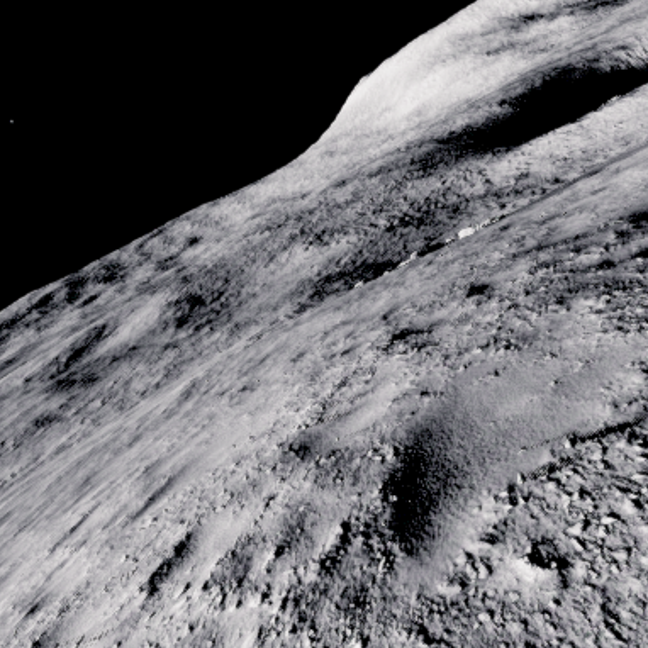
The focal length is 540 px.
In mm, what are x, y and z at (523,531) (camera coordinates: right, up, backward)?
(707, -725, -1926)

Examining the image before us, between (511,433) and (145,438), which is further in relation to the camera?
(145,438)

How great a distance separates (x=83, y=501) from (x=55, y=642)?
555cm

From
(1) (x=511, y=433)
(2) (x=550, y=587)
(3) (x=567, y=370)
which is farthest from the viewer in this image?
(3) (x=567, y=370)

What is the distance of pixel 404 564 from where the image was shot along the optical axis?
2.16 metres

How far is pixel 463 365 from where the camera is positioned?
3.89 m

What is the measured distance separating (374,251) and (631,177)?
134ft

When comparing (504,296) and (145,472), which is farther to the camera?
(145,472)

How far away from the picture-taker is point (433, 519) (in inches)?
91.0

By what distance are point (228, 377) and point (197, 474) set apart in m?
7.11

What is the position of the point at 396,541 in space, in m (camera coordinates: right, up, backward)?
(0.31, -0.90, -2.33)

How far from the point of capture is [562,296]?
4.17m

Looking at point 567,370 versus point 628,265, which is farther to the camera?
point 628,265

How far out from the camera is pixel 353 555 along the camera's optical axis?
2430 mm

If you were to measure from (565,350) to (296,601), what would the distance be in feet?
6.54

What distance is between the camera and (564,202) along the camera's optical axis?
31.7 ft

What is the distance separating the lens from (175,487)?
5847mm

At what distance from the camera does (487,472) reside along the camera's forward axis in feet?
7.87

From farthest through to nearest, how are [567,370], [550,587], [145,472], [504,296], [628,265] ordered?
[145,472] > [504,296] > [628,265] > [567,370] > [550,587]

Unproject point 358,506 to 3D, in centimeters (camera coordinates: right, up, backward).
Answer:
(19, -90, -280)

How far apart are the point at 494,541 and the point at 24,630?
4122 mm

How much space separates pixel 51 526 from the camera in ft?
28.4

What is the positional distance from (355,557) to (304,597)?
26cm
